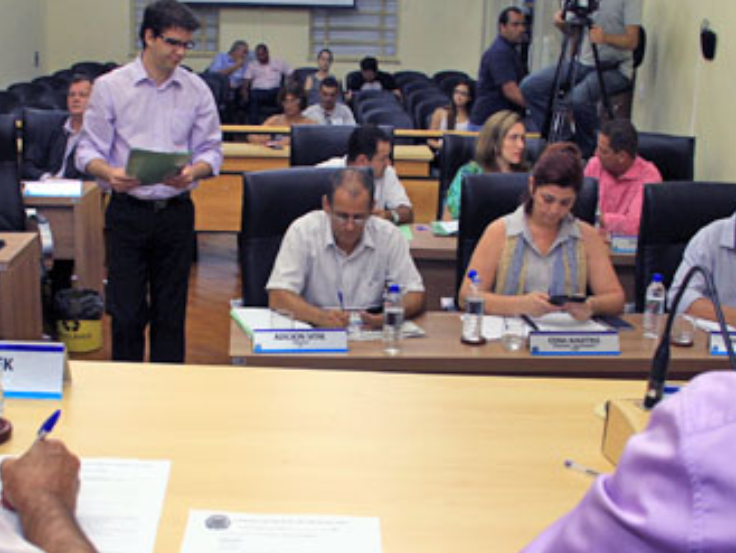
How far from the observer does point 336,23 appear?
12957 mm

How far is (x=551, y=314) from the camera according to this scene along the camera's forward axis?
300 centimetres

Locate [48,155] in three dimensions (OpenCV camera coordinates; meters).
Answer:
(-1.88, -0.71, 5.49)

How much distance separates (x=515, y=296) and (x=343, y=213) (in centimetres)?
62

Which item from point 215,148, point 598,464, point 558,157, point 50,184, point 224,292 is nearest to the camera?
point 598,464

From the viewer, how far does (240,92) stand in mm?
10983

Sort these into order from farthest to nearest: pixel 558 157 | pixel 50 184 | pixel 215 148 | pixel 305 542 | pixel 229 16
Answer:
pixel 229 16
pixel 50 184
pixel 215 148
pixel 558 157
pixel 305 542

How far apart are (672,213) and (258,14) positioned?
33.3 ft

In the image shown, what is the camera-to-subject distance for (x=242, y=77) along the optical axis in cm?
1133

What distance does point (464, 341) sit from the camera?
106 inches

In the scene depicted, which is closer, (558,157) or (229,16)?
(558,157)

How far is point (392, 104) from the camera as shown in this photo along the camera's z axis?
814 centimetres

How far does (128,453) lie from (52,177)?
12.9 feet

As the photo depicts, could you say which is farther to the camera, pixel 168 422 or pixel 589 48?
pixel 589 48

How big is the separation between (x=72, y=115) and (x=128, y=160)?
2256mm

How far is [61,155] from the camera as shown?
17.8 ft

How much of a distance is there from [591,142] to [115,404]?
184 inches

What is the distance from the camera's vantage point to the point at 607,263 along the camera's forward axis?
10.7 feet

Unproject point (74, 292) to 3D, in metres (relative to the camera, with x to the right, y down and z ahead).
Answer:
(-1.42, 0.08, 4.54)

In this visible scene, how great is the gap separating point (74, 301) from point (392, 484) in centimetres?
318

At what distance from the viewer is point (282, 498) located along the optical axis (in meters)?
1.55

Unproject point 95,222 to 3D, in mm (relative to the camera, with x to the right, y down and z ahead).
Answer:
(-1449, -285, 4979)

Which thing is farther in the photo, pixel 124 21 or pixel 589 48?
pixel 124 21
